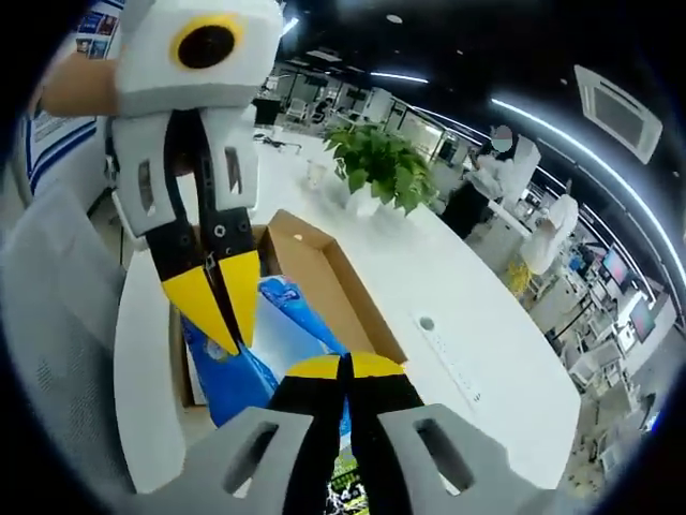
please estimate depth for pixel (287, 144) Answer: About 113.4 cm.
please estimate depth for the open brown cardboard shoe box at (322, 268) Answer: About 44.0 cm.
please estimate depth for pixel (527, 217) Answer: About 386.2 cm.
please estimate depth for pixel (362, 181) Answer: About 59.4 cm.
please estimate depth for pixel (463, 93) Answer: About 354.1 cm.
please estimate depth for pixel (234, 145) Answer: About 9.6 cm.
